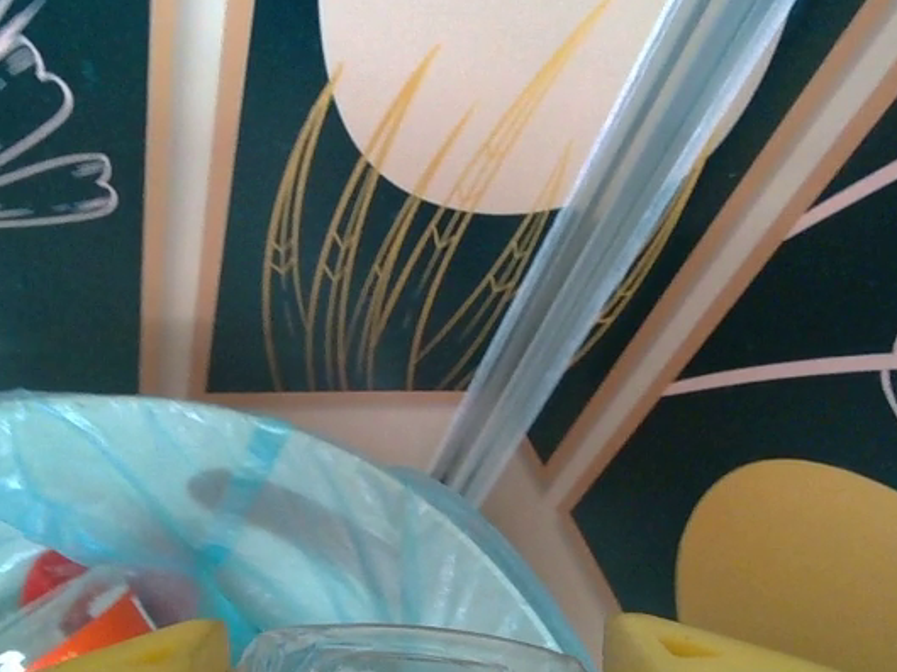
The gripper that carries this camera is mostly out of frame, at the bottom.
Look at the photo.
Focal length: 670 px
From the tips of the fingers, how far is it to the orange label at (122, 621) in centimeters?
13.4
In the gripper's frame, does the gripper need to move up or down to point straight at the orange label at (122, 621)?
down
